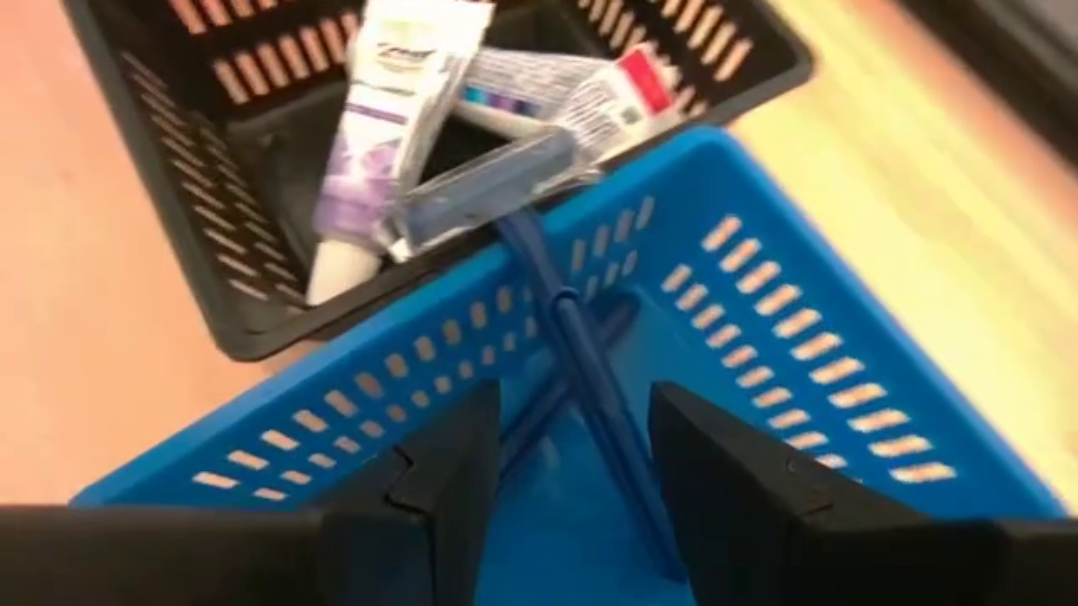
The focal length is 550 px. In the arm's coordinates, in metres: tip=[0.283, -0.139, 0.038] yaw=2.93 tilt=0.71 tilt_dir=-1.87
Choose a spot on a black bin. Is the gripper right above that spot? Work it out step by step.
Black bin: at (204, 219)
Going straight down, the gripper lands at: (582, 404)
Offset right in the image ≈ -0.083 m
Offset up in the image ≈ 0.039 m
Image right, in the arm's axes = (cos(yaw), sin(yaw)) = (cos(2.93), sin(2.93)) = (-0.978, 0.210)
Image up, in the arm's axes = (-sin(yaw), cos(yaw)) = (-0.210, -0.978)
Move = offset right · image right + offset up · image up = -0.083 · (-0.978, 0.210) + 0.039 · (-0.210, -0.978) = (0.073, -0.056) m
Target = tip + move = (0.283, -0.139) + (0.073, -0.056) = (0.356, -0.195) m
Distance to move = √(0.073² + (-0.056)²) = 0.092 m
Lined up (within 0.02 m)? 0.092 ≥ 0.02, so no
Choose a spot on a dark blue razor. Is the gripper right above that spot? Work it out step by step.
Dark blue razor: at (571, 344)
Going straight down, the gripper lands at: (582, 404)
Offset right in the image ≈ -0.003 m
Offset up in the image ≈ 0.012 m
Image right, in the arm's axes = (cos(yaw), sin(yaw)) = (cos(2.93), sin(2.93)) = (-0.978, 0.210)
Image up, in the arm's axes = (-sin(yaw), cos(yaw)) = (-0.210, -0.978)
Move = offset right · image right + offset up · image up = -0.003 · (-0.978, 0.210) + 0.012 · (-0.210, -0.978) = (0.000, -0.012) m
Target = tip + move = (0.283, -0.139) + (0.000, -0.012) = (0.283, -0.151) m
Distance to move = √(0.000² + (-0.012)²) = 0.012 m
Lined up (within 0.02 m)? 0.012 < 0.02, so yes
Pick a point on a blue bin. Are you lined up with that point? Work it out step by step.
Blue bin: at (811, 337)
Going straight down, the gripper lands at: (582, 404)
Offset right in the image ≈ 0.057 m
Offset up in the image ≈ 0.018 m
Image right, in the arm's axes = (cos(yaw), sin(yaw)) = (cos(2.93), sin(2.93)) = (-0.978, 0.210)
Image up, in the arm's axes = (-sin(yaw), cos(yaw)) = (-0.210, -0.978)
Move = offset right · image right + offset up · image up = 0.057 · (-0.978, 0.210) + 0.018 · (-0.210, -0.978) = (-0.060, -0.006) m
Target = tip + move = (0.283, -0.139) + (-0.060, -0.006) = (0.223, -0.145) m
Distance to move = √((-0.060)² + (-0.006)²) = 0.060 m
Lined up (within 0.02 m)? 0.060 ≥ 0.02, so no
